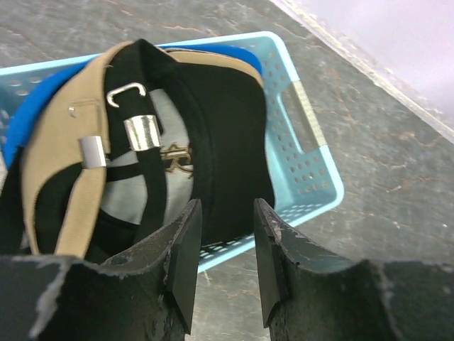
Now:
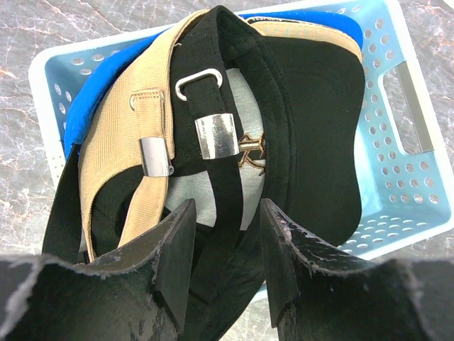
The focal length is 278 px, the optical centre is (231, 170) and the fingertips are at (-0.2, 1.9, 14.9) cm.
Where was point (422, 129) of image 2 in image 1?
[310, 132]
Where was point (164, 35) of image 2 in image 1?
[95, 60]
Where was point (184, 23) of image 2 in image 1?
[112, 51]
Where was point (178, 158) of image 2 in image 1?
[113, 153]
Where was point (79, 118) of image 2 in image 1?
[22, 124]
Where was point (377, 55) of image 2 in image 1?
[274, 79]
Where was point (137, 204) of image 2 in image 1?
[78, 191]
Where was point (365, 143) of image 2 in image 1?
[275, 149]
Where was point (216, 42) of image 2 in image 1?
[139, 64]
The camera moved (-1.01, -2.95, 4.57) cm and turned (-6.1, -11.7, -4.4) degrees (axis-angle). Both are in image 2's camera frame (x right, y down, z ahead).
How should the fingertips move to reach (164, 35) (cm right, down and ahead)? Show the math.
In image 1: (95, 60)
Lens distortion: small, but there's too little parallax to triangulate reliably
Depth ≈ 14.4 cm
Right of the camera = (x − centre x) × depth ÷ focal length = (164 − 231) × 14.4 ÷ 278 = -3.5 cm
Down from the camera = (y − centre y) × depth ÷ focal length = (35 − 170) × 14.4 ÷ 278 = -7.0 cm
From the fingertips = (right, down, depth) − fingertips = (-3.5, -7.0, 14.4) − (-0.2, 1.9, 14.9) = (-3.3, -8.9, -0.5) cm
Would closing now pinch that exact spot? no
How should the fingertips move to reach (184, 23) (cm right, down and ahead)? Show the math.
In image 1: (112, 51)
Lens distortion: small
Corrected for the turn = (112, 51) rotated by (6.1, 11.7, 4.4) degrees = (180, 16)
Disparity in y = 16 − 23 = -7 px, too small to triangulate
Depth ≈ 14.5 cm
Right of the camera = (x − centre x) × depth ÷ focal length = (184 − 231) × 14.5 ÷ 278 = -2.5 cm
Down from the camera = (y − centre y) × depth ÷ focal length = (23 − 170) × 14.5 ÷ 278 = -7.7 cm
From the fingertips = (right, down, depth) − fingertips = (-2.5, -7.7, 14.5) − (-0.2, 1.9, 14.9) = (-2.3, -9.6, -0.4) cm
Would closing now pinch that exact spot? no
